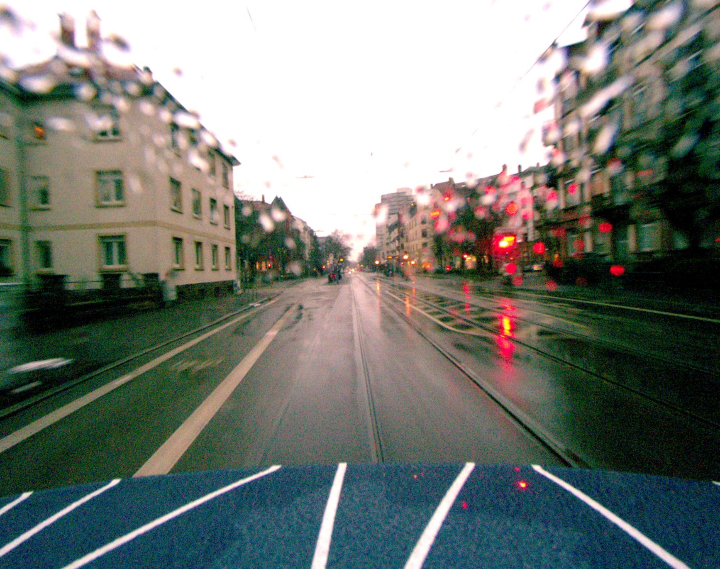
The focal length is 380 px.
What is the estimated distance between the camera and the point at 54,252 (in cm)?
1678

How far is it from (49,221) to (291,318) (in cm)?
1313

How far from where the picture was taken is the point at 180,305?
18929 mm

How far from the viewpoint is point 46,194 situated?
17.7 m

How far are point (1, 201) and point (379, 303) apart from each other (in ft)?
55.5

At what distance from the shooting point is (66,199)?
16.7m

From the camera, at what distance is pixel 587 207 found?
27943 millimetres

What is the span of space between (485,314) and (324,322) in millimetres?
4981

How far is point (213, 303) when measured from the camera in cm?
2063

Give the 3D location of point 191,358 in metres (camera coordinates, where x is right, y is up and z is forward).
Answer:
(-3.47, -1.51, 7.63)

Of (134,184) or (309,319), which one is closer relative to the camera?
(309,319)

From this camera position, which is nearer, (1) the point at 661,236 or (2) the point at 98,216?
(2) the point at 98,216

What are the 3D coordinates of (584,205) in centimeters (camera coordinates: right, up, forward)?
(1626, 579, 2810)

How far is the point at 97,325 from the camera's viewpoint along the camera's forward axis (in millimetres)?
12539

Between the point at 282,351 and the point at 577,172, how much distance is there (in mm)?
28855

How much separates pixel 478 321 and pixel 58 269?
60.3 feet

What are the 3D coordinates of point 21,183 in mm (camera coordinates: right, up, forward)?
(-15265, 4529, 16223)

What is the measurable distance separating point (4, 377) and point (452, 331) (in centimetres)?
818

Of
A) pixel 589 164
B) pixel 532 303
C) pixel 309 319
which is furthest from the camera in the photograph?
pixel 589 164

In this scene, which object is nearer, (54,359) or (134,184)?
(54,359)

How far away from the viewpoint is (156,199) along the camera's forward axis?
1686 cm

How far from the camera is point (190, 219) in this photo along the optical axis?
20.5 m

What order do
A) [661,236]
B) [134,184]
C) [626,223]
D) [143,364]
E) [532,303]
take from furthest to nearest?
[626,223]
[661,236]
[134,184]
[532,303]
[143,364]
